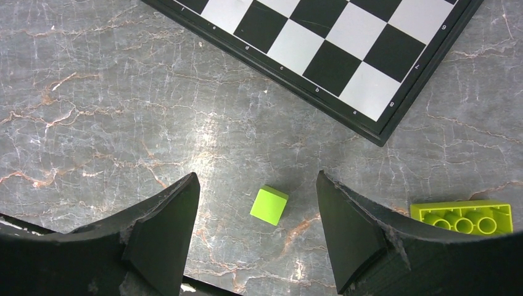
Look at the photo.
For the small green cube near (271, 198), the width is 1.0 inches.
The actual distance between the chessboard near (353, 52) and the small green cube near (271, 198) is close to 5.4 inches.
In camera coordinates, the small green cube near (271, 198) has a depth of 8.8 inches.
